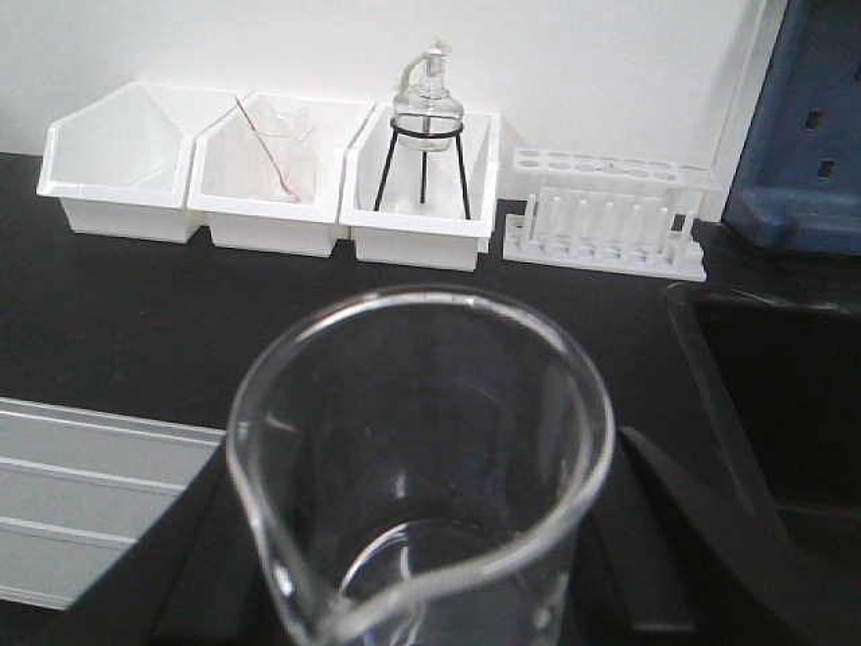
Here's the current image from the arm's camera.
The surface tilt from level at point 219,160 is 80°.
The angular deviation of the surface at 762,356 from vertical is 4°.
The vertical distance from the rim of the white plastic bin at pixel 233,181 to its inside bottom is 9.5 cm.
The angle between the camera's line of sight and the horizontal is 34°.
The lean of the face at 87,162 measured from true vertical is 9°.
